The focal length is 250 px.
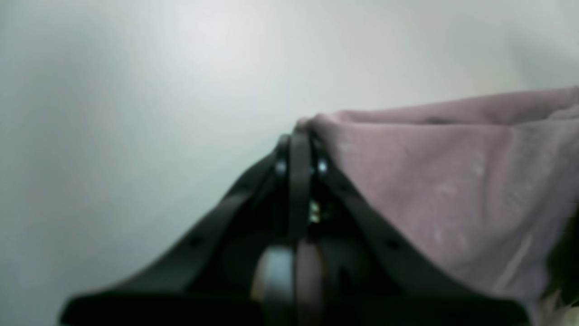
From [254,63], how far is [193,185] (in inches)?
3.09

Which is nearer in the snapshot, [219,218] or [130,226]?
[219,218]

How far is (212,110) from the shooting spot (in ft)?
0.457

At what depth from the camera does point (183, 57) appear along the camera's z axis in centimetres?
13.5

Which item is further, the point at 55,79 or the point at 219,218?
the point at 55,79

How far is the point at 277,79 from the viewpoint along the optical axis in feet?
0.480

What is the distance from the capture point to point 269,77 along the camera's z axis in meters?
0.145

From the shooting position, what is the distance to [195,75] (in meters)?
0.136

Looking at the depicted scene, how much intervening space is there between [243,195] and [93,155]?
0.335 ft

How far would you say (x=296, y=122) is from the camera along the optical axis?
149mm

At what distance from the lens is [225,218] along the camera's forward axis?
7.1 cm

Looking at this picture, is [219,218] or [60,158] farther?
[60,158]

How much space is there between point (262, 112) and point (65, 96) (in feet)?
0.333

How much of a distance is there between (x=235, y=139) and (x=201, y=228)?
0.268 ft

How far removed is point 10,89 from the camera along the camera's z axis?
0.386ft

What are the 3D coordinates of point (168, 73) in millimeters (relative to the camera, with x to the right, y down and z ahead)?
(-69, -50, 134)

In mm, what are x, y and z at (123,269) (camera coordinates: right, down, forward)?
(-92, 56, 131)

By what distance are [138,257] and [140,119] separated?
7.5 centimetres

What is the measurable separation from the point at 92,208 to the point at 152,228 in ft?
0.104

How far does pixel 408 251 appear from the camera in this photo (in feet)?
0.202

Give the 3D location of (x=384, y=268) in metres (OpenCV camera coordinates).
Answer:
(0.021, 0.024, 0.057)
